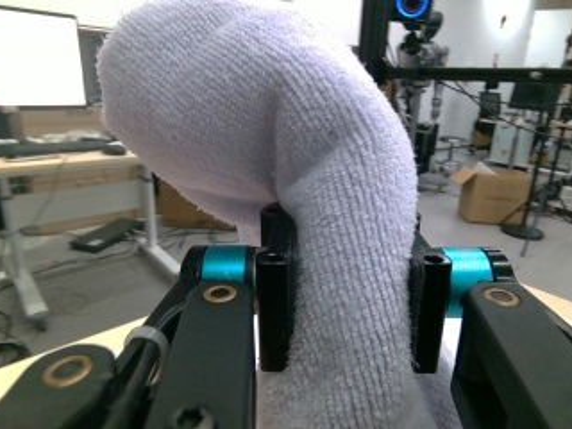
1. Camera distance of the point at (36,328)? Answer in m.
1.517
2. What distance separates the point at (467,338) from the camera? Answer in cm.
7.2
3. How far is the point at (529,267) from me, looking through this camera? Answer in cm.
211.6
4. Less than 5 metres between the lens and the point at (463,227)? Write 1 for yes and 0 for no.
1
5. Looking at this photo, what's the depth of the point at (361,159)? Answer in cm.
8.2
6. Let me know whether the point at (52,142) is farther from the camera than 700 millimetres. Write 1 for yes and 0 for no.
1
